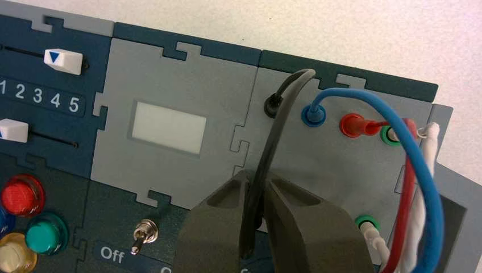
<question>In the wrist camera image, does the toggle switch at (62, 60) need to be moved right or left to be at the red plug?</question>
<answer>Right.</answer>
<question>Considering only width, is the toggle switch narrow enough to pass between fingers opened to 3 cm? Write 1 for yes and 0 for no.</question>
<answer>1</answer>
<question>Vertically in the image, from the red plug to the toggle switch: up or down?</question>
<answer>Up.</answer>
